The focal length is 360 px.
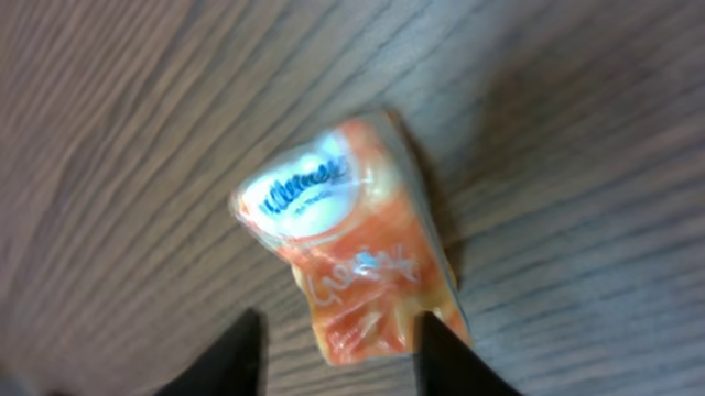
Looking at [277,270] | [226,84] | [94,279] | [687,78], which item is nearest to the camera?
[687,78]

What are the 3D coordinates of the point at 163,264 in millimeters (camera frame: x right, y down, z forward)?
(-90, 33, 172)

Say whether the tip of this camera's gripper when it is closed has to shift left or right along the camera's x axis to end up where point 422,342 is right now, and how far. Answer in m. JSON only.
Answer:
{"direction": "right", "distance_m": 0.019}

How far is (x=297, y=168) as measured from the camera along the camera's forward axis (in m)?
0.10

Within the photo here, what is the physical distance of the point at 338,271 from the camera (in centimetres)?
10.7

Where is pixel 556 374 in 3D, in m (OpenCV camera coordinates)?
(0.075, 0.064, 0.127)

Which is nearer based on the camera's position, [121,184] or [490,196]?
[490,196]

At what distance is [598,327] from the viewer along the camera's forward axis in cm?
11.7

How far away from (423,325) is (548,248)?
5.4 cm

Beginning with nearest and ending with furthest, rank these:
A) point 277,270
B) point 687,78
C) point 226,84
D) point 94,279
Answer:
point 687,78
point 226,84
point 277,270
point 94,279

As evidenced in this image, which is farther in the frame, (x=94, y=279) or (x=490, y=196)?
(x=94, y=279)

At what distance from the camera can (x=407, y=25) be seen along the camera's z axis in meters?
0.11

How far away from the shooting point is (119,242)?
0.18 metres

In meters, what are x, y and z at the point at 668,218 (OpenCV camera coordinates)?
(0.091, 0.006, 0.101)

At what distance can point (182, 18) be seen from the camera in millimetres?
129

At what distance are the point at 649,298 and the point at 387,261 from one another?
0.08 meters

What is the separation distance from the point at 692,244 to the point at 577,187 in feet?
0.11

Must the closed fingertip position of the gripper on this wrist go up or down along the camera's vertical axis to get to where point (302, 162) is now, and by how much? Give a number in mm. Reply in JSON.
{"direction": "up", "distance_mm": 44}

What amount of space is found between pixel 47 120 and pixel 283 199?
14.3 centimetres

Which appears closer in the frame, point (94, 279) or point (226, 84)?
point (226, 84)

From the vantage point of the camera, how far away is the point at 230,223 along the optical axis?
152 mm

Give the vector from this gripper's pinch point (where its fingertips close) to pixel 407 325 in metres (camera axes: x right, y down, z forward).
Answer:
(0.018, 0.004, 0.012)

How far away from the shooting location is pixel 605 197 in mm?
104

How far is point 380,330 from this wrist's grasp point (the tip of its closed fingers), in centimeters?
1.9

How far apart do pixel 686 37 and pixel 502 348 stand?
0.11 metres

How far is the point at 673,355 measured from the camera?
0.370 ft

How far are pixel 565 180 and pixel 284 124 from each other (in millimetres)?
94
